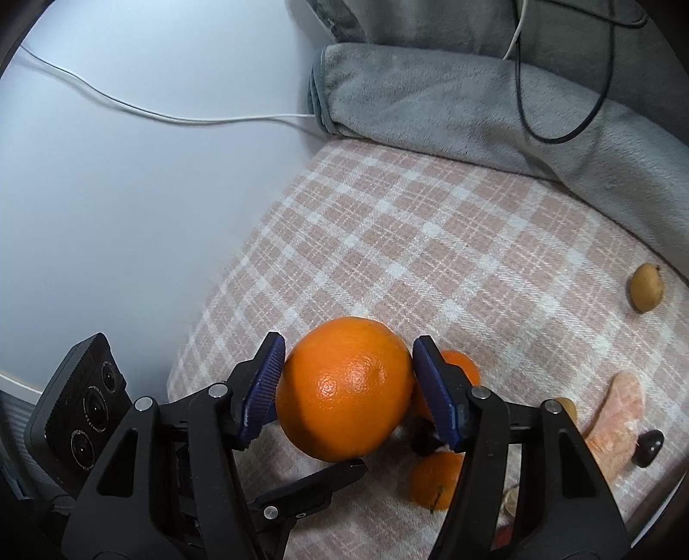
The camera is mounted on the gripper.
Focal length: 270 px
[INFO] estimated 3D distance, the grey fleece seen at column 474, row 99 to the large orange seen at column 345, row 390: 207 mm
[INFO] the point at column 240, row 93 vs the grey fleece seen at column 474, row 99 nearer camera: the grey fleece seen at column 474, row 99
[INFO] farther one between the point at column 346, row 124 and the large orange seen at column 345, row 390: the point at column 346, row 124
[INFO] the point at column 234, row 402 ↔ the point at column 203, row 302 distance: 252 mm
